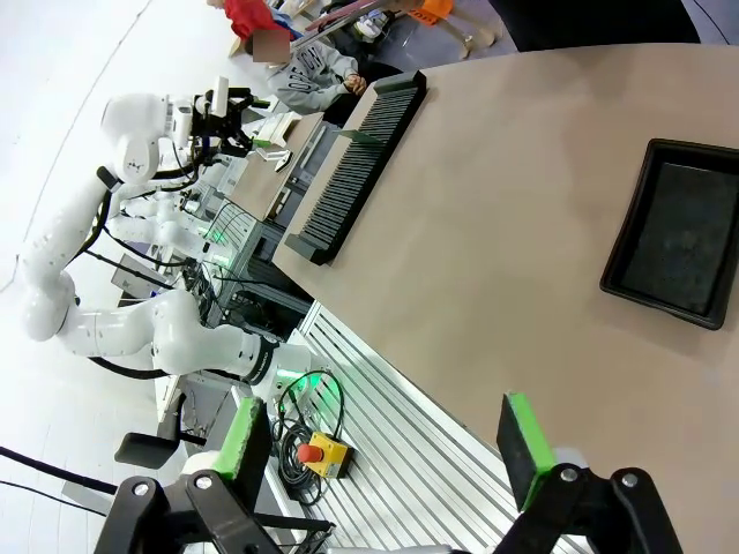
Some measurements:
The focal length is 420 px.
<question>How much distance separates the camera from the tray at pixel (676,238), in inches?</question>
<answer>13.2 inches</answer>
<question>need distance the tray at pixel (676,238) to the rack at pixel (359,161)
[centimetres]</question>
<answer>70.4 centimetres</answer>
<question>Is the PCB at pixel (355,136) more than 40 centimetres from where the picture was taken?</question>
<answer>Yes</answer>
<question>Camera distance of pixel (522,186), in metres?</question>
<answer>0.542 metres</answer>
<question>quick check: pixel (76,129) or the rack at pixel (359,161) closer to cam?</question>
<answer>The rack at pixel (359,161)</answer>
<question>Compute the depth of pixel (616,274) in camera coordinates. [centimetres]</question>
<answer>36.9 centimetres</answer>
